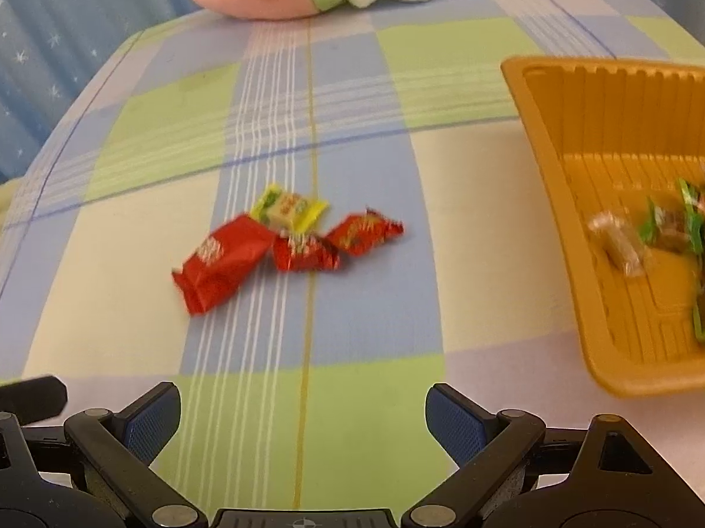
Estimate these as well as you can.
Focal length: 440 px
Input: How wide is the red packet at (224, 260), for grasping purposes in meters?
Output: approx. 0.034 m
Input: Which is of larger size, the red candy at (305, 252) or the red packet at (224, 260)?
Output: the red packet
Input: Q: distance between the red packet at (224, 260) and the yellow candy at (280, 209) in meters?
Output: approx. 0.055 m
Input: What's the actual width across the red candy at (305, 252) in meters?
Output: approx. 0.021 m
